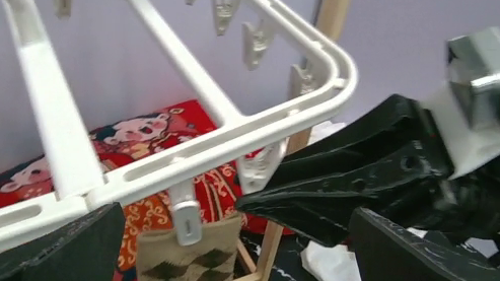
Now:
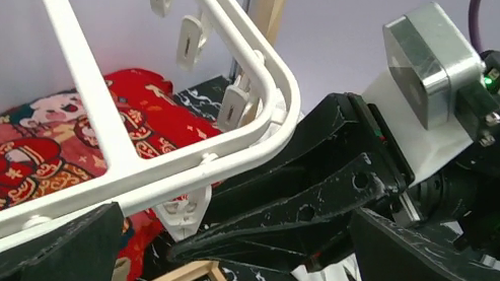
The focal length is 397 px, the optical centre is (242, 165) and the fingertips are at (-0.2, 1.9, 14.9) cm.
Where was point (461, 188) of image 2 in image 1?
out of view
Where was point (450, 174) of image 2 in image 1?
[490, 189]
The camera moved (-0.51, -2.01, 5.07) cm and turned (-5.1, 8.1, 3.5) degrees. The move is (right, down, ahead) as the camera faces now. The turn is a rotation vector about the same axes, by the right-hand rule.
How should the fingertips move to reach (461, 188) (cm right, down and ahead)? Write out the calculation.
Same point in image 1: out of view, so can't triangulate
Depth ≈ 25.1 cm
Right of the camera ≈ 14.0 cm
Down from the camera ≈ 1.5 cm
From the fingertips = (right, down, depth) − fingertips = (14.0, 1.5, 25.1) − (-0.2, 1.9, 14.9) = (14.2, -0.4, 10.2) cm
If I closed now, would that point be between the fingertips? no
